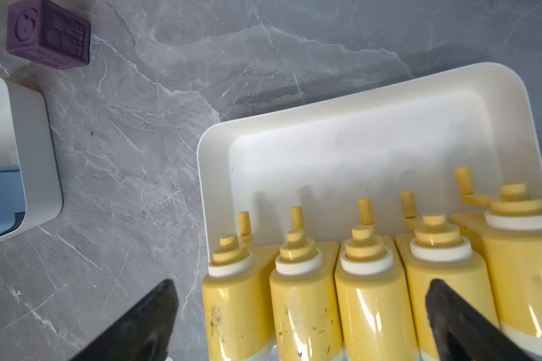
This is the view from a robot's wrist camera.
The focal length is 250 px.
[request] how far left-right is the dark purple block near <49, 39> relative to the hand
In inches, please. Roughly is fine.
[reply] 12in to the left.
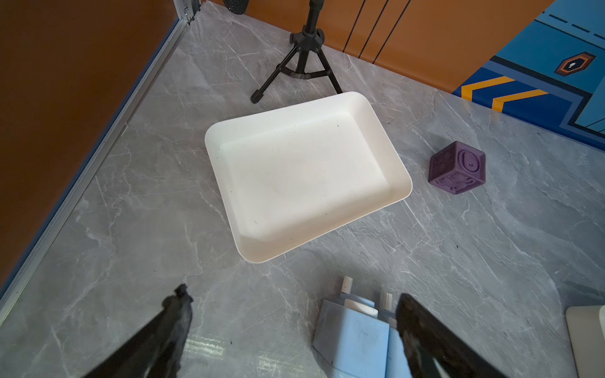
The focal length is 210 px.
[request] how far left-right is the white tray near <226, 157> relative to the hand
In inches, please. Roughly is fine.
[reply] 4in to the left.
